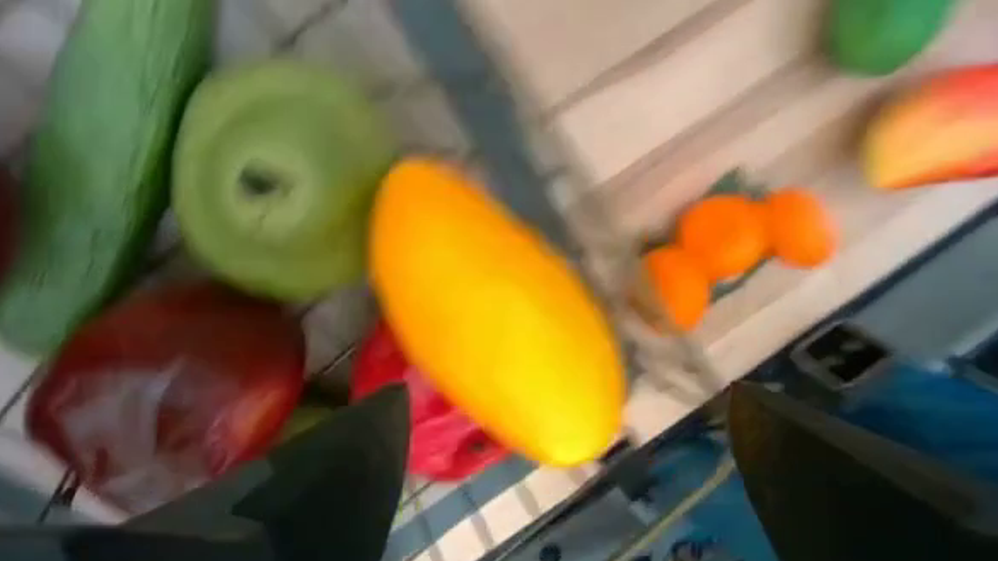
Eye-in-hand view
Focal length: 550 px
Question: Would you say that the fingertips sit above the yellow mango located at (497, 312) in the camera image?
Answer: no

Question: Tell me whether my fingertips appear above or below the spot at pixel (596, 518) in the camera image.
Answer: above

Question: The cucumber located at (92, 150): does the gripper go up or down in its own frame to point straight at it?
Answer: up

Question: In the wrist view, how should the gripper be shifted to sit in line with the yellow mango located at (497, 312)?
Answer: 1.6cm to the left and 0.1cm up

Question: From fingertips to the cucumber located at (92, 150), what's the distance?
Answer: 16.5cm

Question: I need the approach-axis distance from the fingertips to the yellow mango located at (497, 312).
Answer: 4.9cm

